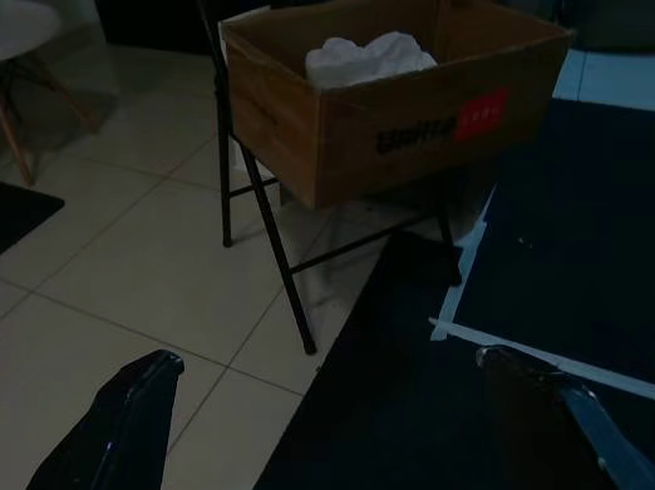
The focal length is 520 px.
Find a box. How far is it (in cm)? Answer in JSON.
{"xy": [392, 113], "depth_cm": 69.0}
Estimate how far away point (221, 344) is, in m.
1.098
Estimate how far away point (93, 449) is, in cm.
7.4
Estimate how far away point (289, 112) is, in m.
0.715
